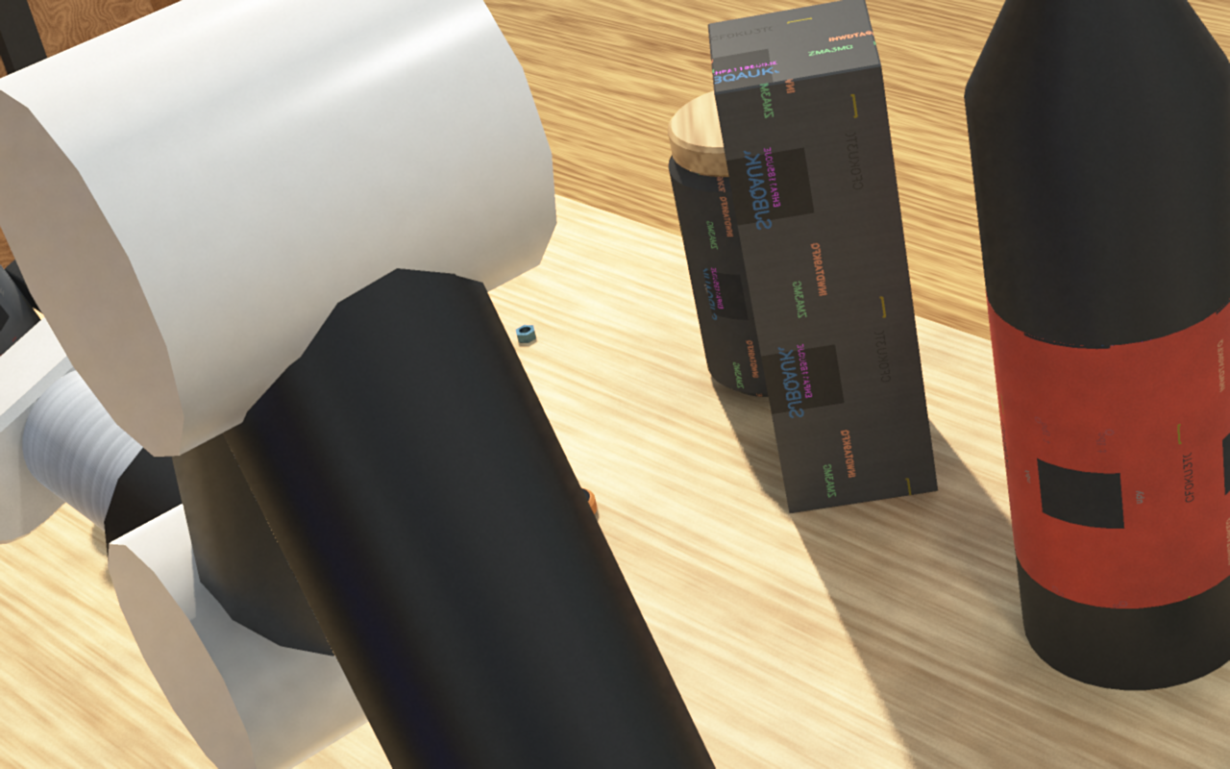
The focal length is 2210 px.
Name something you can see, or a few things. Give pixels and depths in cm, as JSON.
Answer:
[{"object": "nut", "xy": [526, 334], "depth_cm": 112.4}]

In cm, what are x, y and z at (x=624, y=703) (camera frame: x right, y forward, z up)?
(0.2, 50.3, -7.2)

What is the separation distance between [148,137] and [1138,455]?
0.43 metres

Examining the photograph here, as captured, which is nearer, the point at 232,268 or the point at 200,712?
the point at 232,268

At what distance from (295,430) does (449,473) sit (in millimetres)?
35

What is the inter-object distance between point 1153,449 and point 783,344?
191mm

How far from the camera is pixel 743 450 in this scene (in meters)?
1.01

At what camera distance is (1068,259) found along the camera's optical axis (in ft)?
2.41

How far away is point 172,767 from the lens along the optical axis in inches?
35.40

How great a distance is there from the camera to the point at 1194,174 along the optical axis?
721mm

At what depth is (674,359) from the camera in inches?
42.83

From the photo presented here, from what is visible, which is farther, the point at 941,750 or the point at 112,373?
the point at 941,750

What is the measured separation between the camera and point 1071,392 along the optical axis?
0.77m

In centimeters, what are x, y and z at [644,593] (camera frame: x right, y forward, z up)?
(1.2, 93.7, -8.8)

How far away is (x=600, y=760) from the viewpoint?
0.50 metres

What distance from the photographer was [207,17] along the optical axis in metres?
0.48

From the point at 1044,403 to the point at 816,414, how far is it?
6.79 inches
